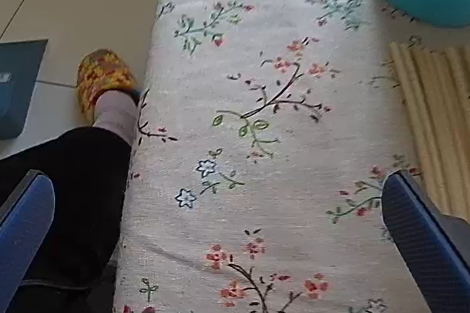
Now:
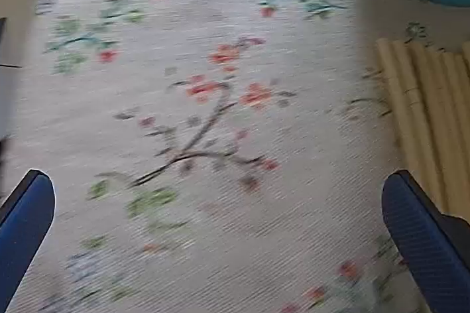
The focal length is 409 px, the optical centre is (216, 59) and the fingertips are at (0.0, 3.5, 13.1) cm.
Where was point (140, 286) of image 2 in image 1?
[245, 180]
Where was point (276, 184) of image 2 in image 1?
[330, 120]
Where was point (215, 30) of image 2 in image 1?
[288, 31]
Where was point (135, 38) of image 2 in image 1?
[236, 33]
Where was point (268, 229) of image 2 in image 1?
[326, 145]
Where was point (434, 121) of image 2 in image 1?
[427, 92]
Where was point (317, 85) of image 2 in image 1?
[353, 67]
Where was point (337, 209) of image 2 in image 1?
[368, 137]
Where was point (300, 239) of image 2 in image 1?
[346, 151]
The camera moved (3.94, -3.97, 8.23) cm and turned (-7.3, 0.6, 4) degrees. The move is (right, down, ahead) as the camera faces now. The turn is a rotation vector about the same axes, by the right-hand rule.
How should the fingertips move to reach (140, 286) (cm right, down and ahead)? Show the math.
Same point in image 1: (245, 180)
Lens distortion: too large to triangulate
Depth by eye ≈ 11.2 cm
Right of the camera ≈ -2.4 cm
Down from the camera ≈ 7.1 cm
From the fingertips = (right, down, depth) - fingertips = (-2.4, 7.1, 11.2) - (0.0, 3.5, 13.1) = (-2.4, 3.6, -1.9) cm
If I closed now, would that point be between the fingertips? no
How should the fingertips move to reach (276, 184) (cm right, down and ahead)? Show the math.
Same point in image 1: (330, 120)
Lens distortion: small
With the camera's turn undone = (330, 120) rotated by (7.3, -0.6, -4) degrees = (326, 60)
Parallax in y = 60 - 184 = -124 px
Pixels from centre = 60 - 59 = 1 px
Depth = (focal length · move down - pixels from centre · move ahead) / parallax = (409 · (-3.97) - 1 · 8.23) / (-124) = (-1623.73 - 8.23) / (-124) = -1631.96 / (-124) = 13.2 cm
Right of the camera = (x - centre x) · depth / focal length = (276 - 216) · 13.2 / 409 = 1.9 cm
Down from the camera = (y - centre y) · depth / focal length = (184 - 59) · 13.2 / 409 = 4.0 cm
From the fingertips = (right, down, depth) - fingertips = (1.9, 4.0, 13.2) - (0.0, 3.5, 13.1) = (1.9, 0.5, 0.1) cm
If I closed now, would that point be between the fingertips? maybe
